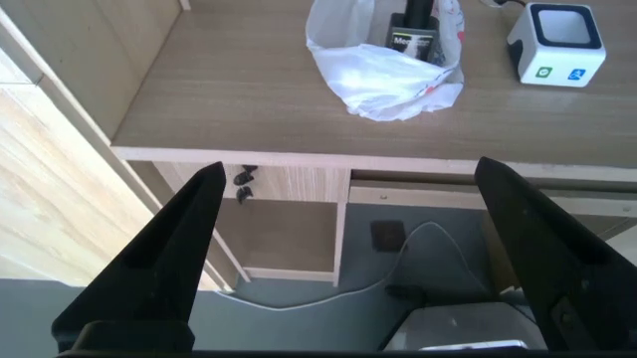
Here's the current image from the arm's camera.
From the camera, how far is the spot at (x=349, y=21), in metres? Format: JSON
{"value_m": 0.537}
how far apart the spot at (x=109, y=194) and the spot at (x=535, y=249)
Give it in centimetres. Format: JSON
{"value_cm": 55.5}
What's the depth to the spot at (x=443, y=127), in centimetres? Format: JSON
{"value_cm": 44.3}
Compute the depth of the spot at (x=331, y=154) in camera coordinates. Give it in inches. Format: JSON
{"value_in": 16.3}
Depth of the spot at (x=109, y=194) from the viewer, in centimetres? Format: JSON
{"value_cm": 49.7}
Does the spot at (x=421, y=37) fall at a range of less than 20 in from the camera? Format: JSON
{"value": true}
